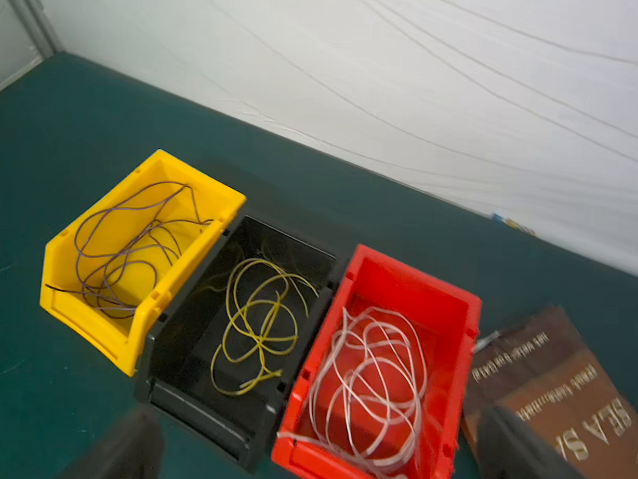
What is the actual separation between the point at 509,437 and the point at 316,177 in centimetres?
44.3

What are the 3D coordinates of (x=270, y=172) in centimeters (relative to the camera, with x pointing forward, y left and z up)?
(50.3, 7.0, 9.1)

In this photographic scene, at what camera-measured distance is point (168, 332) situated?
30.0cm

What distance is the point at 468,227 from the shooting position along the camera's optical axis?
483 millimetres

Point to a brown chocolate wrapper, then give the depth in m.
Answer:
(575, 399), 0.340 m

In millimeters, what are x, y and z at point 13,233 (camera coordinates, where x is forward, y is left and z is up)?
(416, 368, 7)

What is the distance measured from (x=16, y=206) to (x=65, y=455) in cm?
29.9

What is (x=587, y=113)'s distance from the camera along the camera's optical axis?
365 mm

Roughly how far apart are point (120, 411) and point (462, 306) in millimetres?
331

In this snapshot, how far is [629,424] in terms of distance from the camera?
330 millimetres

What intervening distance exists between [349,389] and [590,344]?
297mm

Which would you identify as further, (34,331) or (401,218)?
(401,218)

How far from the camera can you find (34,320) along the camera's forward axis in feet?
1.193

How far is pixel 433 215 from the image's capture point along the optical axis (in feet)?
1.604

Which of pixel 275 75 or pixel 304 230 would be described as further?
pixel 275 75

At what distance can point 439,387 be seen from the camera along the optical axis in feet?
1.028

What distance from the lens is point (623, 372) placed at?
392 mm

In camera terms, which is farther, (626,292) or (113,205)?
(626,292)
